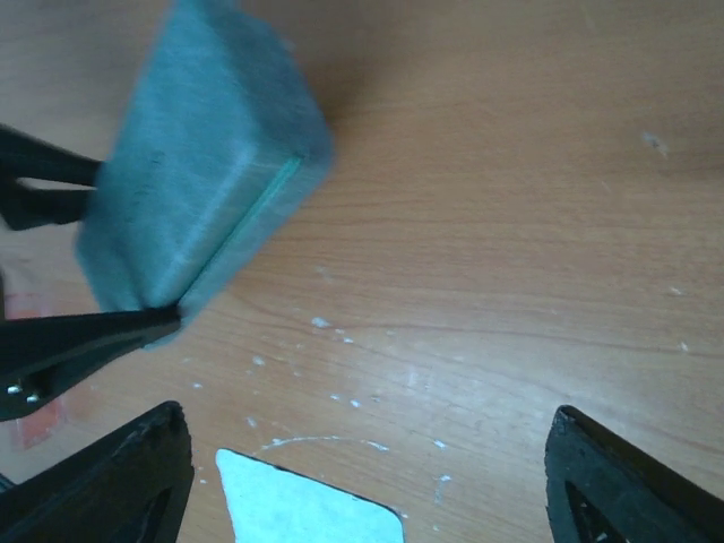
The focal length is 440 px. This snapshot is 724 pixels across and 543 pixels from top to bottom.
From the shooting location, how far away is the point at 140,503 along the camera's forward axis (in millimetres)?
80

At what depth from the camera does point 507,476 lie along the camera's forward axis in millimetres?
185

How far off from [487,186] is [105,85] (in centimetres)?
22.8

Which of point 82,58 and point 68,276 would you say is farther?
point 68,276

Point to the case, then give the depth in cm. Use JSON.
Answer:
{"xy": [204, 216], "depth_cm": 14.6}

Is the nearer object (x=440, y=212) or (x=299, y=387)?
(x=440, y=212)

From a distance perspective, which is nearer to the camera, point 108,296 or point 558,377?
point 558,377

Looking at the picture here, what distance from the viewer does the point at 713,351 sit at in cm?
13.5

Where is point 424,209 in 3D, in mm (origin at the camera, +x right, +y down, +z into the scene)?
(24, -23, 172)

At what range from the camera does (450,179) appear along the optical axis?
0.536 feet

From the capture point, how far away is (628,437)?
15.5 cm

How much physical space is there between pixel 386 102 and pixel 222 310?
5.93 inches

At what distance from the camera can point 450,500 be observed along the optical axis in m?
0.205

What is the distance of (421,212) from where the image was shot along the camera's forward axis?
173 mm

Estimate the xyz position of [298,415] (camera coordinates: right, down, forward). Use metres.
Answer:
(-0.035, 0.081, 0.244)

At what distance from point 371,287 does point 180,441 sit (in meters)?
0.113

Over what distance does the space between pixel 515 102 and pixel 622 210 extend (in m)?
0.049

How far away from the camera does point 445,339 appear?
18.3cm
